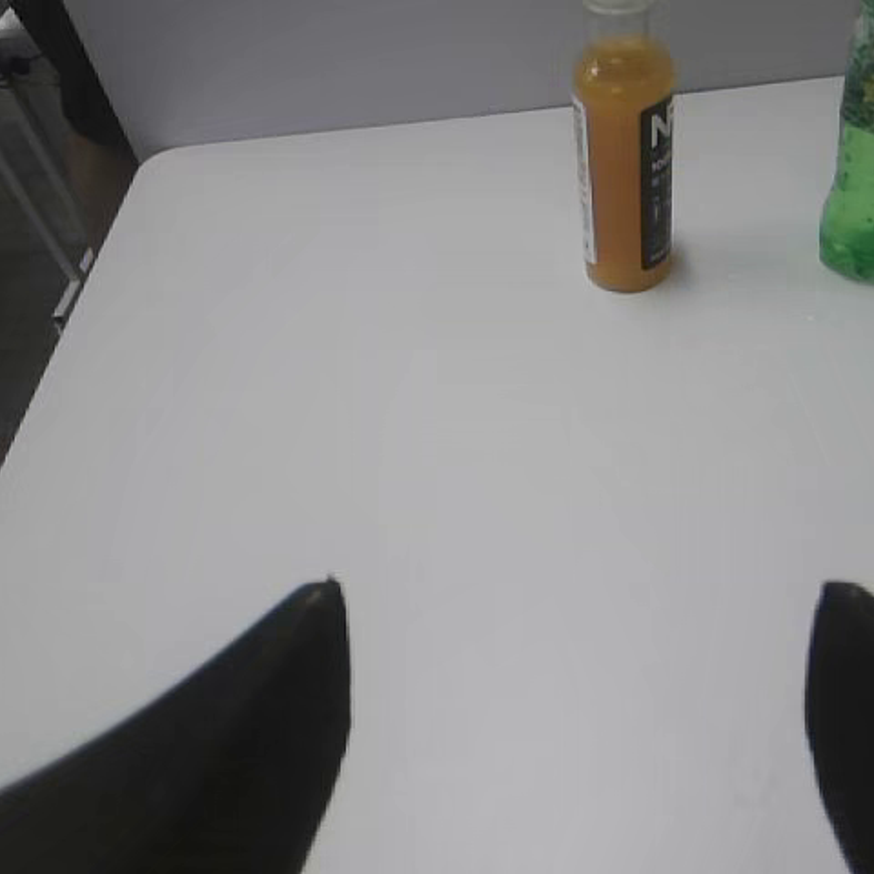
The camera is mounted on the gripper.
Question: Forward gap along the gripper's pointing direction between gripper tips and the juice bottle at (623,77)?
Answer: Approx. 32.6 cm

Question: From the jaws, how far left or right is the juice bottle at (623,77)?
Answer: Right: 2.5 cm

